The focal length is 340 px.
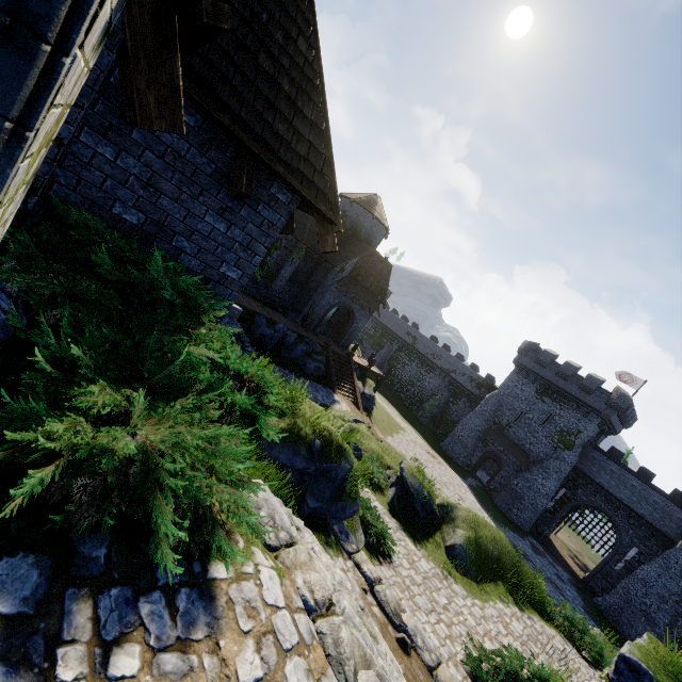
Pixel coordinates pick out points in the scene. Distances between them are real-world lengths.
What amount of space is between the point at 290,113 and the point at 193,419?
4.41 metres

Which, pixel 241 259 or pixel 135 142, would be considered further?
pixel 241 259

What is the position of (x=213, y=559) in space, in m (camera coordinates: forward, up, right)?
(2.77, -1.78, -1.04)

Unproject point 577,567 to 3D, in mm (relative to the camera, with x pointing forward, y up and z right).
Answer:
(37250, -24736, 25784)

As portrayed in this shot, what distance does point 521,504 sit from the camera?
3569cm

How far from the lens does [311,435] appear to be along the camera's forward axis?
780cm

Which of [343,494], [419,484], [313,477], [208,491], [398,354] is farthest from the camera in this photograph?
[398,354]

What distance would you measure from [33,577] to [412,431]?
40851 mm

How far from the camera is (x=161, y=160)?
446 cm

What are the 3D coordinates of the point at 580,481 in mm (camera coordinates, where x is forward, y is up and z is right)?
(36469, -14986, 25585)

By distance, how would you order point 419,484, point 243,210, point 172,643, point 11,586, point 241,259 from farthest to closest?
1. point 419,484
2. point 241,259
3. point 243,210
4. point 172,643
5. point 11,586

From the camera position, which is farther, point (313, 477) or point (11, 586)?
point (313, 477)

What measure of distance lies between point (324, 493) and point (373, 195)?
31.2 meters

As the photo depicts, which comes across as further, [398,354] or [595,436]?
[398,354]

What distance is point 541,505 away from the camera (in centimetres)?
3531

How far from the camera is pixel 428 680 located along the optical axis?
574 cm

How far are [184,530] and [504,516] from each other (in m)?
41.1

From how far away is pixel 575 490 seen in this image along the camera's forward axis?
3644cm

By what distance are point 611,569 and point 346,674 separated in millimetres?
43881

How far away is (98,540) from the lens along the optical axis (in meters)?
2.23

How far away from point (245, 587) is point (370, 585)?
5197 millimetres

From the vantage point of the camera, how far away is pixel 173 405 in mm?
2918

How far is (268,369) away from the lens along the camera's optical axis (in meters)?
5.46
